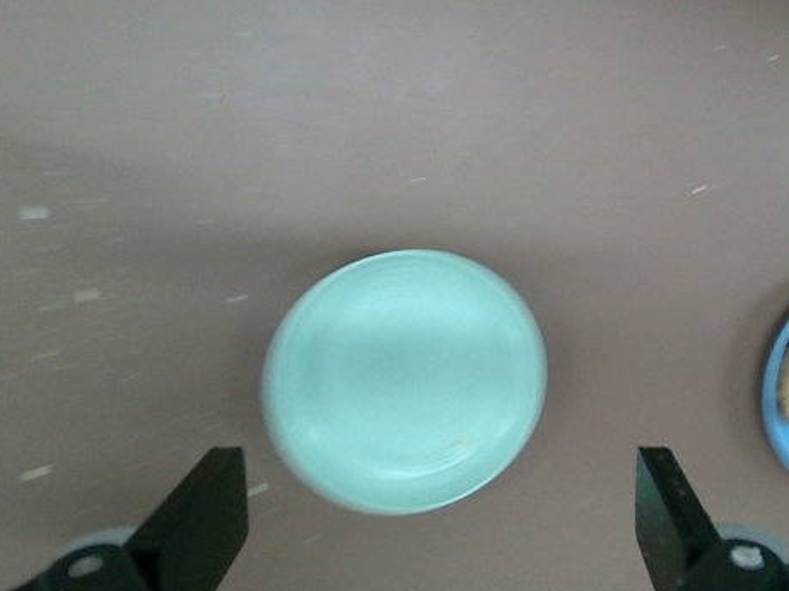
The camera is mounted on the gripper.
Which way must you shift to be aligned with the blue plate near (405,366): left or right? Answer: left
What's the distance to the blue plate near (405,366) from the camera position in centimeters? Roughly is fine. Answer: about 50 cm
